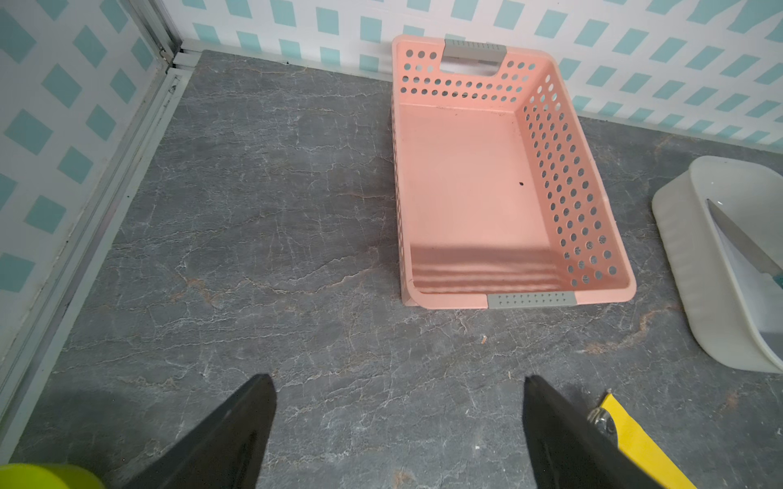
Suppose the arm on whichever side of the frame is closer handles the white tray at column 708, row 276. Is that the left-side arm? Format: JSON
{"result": "no"}
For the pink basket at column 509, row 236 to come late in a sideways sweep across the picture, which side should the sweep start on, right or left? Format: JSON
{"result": "left"}
